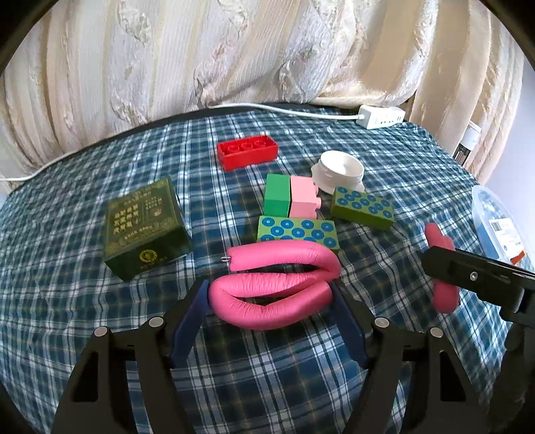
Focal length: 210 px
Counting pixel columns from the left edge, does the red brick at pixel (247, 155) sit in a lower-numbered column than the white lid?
yes
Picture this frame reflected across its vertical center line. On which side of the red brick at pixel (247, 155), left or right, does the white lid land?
left
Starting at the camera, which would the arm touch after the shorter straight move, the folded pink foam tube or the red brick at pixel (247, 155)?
the folded pink foam tube
